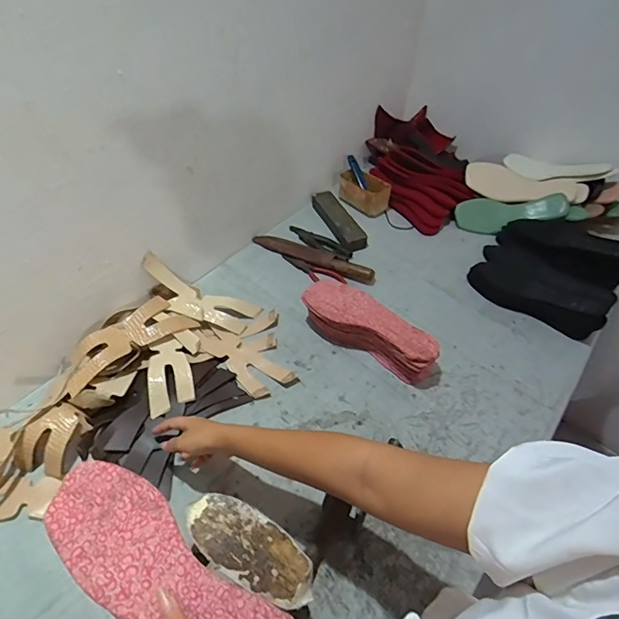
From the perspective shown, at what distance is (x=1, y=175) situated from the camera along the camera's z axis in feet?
1.729

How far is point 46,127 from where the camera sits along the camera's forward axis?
0.540 meters

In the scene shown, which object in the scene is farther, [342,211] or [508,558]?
[342,211]

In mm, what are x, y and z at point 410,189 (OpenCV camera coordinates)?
(251, -298, 1082)

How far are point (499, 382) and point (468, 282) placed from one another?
25.7cm

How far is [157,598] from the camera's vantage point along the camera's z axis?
0.354 m

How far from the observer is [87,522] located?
1.224ft

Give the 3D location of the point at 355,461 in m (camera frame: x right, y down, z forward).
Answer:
(0.044, 0.144, 0.414)

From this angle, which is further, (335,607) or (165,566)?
(335,607)

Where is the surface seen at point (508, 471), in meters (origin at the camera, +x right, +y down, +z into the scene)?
(0.129, 0.105, 0.282)

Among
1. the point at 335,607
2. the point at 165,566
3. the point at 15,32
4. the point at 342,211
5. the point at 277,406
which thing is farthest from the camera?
the point at 342,211

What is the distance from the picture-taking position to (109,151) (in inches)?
24.22

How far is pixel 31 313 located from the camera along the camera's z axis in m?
0.652

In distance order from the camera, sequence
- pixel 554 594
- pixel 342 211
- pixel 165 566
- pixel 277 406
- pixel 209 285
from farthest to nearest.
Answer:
pixel 342 211, pixel 209 285, pixel 277 406, pixel 165 566, pixel 554 594

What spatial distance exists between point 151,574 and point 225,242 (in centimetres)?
67.9

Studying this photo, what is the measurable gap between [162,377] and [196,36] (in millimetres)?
519

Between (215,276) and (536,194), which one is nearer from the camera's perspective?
(215,276)

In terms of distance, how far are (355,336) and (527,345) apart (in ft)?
1.093

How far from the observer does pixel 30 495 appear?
60.2cm

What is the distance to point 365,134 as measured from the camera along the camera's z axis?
3.813 ft

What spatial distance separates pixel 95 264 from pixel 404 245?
2.123 feet

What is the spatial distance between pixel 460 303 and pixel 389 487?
0.600 m

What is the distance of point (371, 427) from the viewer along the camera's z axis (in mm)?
695
